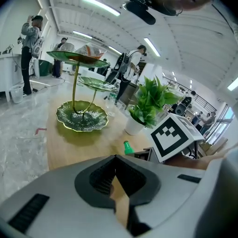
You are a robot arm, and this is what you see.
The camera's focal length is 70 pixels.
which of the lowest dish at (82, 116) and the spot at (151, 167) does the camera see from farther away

the lowest dish at (82, 116)

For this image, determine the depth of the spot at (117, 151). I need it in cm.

27.1 centimeters

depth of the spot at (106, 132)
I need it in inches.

13.1 inches

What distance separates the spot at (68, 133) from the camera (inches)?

9.1 inches

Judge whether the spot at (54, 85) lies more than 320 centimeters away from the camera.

no

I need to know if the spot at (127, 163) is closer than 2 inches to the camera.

no

